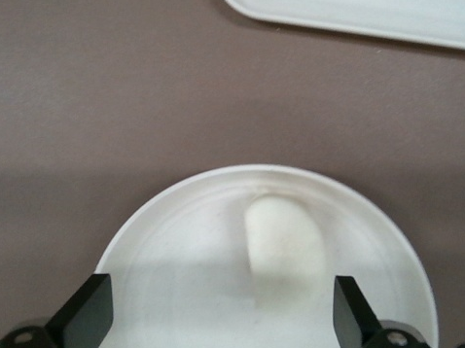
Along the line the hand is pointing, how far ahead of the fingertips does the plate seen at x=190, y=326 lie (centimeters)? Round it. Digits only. 6
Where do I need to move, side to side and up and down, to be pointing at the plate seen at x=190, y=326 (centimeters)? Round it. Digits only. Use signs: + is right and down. (-2, +5)
